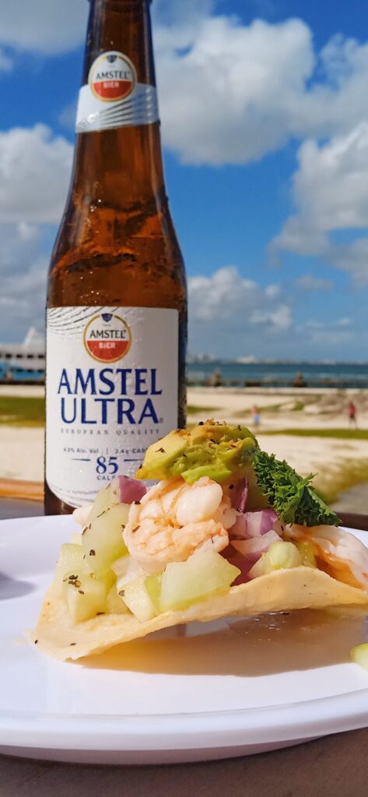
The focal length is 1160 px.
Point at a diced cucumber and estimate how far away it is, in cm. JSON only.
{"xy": [195, 579], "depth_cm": 36.3}
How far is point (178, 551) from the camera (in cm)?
37.1
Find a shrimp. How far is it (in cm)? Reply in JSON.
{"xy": [177, 522], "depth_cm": 38.2}
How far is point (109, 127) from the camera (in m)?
0.596
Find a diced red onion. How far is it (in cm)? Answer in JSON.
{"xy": [255, 545], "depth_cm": 38.3}
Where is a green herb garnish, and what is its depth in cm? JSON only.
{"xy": [291, 493], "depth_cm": 38.8}
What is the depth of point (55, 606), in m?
0.411
